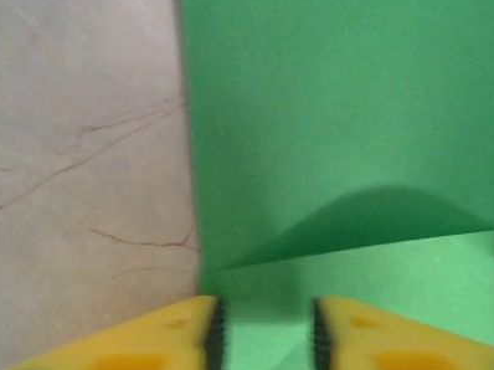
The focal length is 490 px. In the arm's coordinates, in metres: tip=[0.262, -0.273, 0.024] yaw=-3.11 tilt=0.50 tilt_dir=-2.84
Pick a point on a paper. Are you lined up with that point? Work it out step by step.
Paper: pixel (395, 24)
Going straight down, the gripper lands at: (255, 306)
Error right in the picture ≈ 0.028 m
Error up in the picture ≈ 0.053 m
Picture right, in the arm's axes = (cos(yaw), sin(yaw)) = (cos(-3.11), sin(-3.11)) = (-1.000, -0.032)
Picture up, in the arm's axes = (-sin(yaw), cos(yaw)) = (0.032, -1.000)
Move = error right × picture right + error up × picture up = 0.028 × (-1.000, -0.032) + 0.053 × (0.032, -1.000) = (-0.026, -0.054) m
New position = tip + move = (0.262, -0.273) + (-0.026, -0.054) = (0.236, -0.327) m
Distance to move = √((-0.026)² + (-0.054)²) = 0.060 m
Lined up (within 0.02 m)? 0.060 ≥ 0.02, so no
